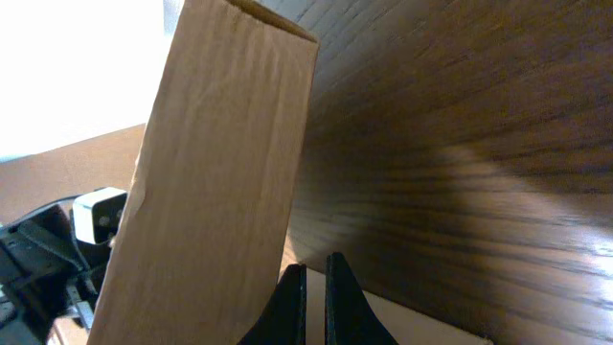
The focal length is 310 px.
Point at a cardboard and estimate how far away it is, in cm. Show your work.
Pixel: (190, 282)
Edge pixels: (138, 164), (289, 206)
Size in the image = √((289 − 138)² + (206 − 164)²) = 157 px
Actual size ≈ 4.6 cm
Distance = focal length × actual size ÷ size in the image = 310 × 4.6 ÷ 157 = 9.1 cm
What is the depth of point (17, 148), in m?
0.77
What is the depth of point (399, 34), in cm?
9.6
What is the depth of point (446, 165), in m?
0.10
